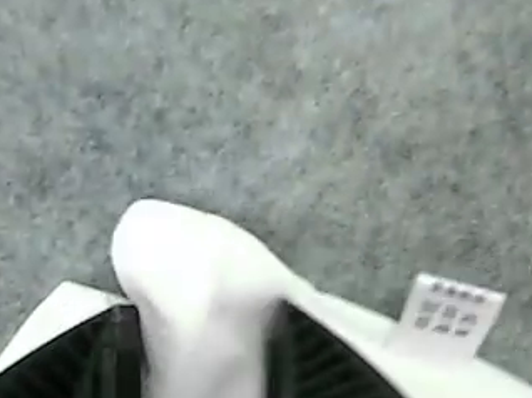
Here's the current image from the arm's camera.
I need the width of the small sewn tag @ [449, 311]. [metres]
It's about 0.015 metres across.
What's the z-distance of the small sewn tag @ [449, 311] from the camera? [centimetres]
Close to 13.4 centimetres.
